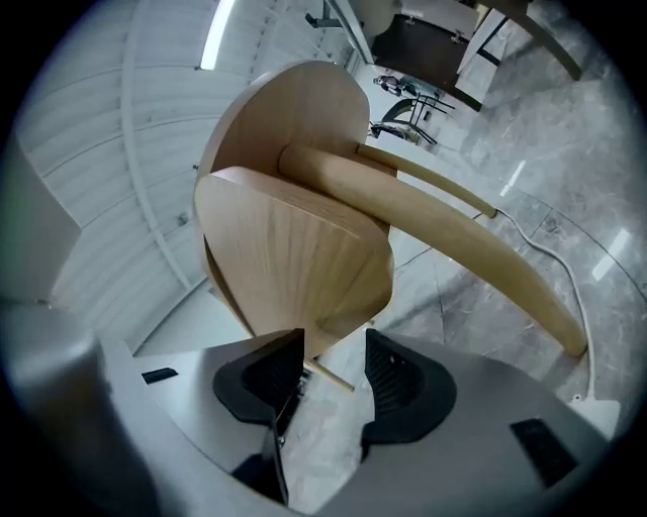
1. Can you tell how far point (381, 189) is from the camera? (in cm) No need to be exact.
about 10 centimeters
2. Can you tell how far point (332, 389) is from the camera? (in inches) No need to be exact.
about 35 inches
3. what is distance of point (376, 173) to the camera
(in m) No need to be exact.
about 0.10 meters
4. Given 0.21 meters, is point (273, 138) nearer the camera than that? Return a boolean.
true
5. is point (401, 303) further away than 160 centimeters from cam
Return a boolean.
false
